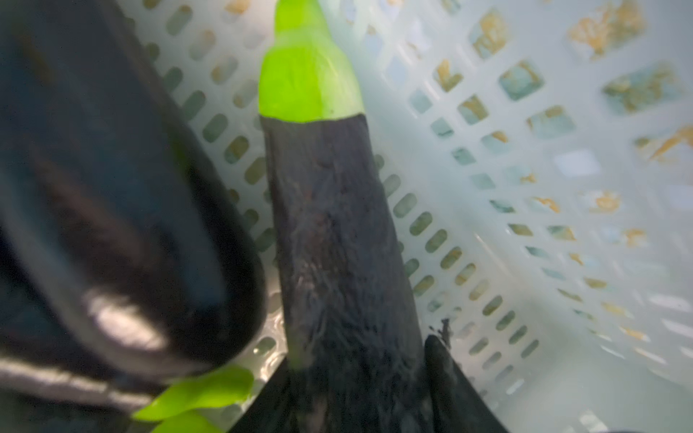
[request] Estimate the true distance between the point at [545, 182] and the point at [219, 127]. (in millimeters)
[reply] I get 108 mm.
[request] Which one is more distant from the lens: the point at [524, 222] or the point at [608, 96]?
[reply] The point at [524, 222].
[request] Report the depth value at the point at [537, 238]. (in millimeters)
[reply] It's roughly 92 mm from the lens.
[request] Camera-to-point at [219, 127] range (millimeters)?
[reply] It's 86 mm away.
